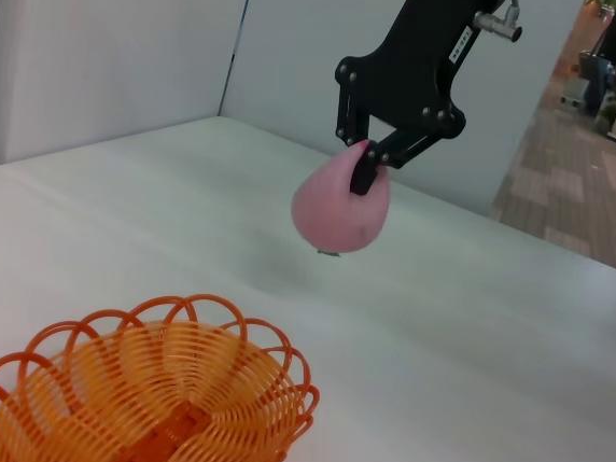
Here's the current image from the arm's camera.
Q: Give me the direct distance from the peach seen at 341,214 to pixel 70,313. Reply in plain English.
A: My estimate is 17.9 cm.
Q: What's the z-distance of the peach seen at 341,214 from the camera? Reply in plain English.
A: Maybe 42.4 cm.
Q: The basket seen at 140,403 — depth? Reply in plain English.
A: About 32.4 cm from the camera.
Q: Give me the depth of pixel 376,254. Reply in plain English.
A: Close to 62.4 cm.
Q: Give me the range from the camera to pixel 591,144. Reply in plain English.
A: Roughly 453.2 cm.
Q: Pixel 68,270 nearer to the lens than pixel 430,22?
A: no
Q: What's the depth of pixel 424,330 in this frame? Reply in plain English.
A: About 51.6 cm.
Q: Could you estimate how far pixel 70,313 is from the camera? Reply in plain English.
A: Its depth is about 39.8 cm.
